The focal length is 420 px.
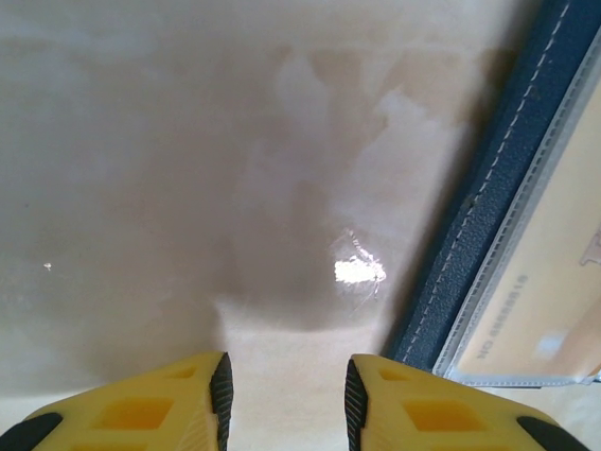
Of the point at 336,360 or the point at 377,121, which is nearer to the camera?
the point at 377,121

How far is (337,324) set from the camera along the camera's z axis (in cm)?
10.4

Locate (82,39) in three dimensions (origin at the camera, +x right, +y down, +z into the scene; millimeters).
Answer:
(-35, -30, 64)

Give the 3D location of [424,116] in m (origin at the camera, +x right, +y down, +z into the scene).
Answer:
(0.026, -0.023, 0.087)

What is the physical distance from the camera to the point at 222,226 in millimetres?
85

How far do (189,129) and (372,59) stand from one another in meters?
0.037

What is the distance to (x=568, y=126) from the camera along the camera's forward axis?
0.287 feet

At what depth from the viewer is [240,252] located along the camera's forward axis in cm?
8.8

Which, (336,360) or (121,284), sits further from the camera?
(336,360)

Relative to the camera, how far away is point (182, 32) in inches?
2.68

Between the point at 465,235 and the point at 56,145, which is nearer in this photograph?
the point at 56,145

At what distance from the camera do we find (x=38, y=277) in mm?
78

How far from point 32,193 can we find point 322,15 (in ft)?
0.198

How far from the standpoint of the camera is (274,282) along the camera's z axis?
94mm

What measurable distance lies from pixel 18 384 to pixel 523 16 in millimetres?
129

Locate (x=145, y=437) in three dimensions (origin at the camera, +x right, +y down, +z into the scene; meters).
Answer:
(-0.022, 0.030, 0.058)

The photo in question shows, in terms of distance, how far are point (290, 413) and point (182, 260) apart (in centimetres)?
5.6

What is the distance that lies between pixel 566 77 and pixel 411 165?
0.111 feet

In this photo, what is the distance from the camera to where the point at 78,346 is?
8.6 cm

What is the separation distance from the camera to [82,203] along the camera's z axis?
7.5cm

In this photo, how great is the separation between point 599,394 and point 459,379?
0.262ft
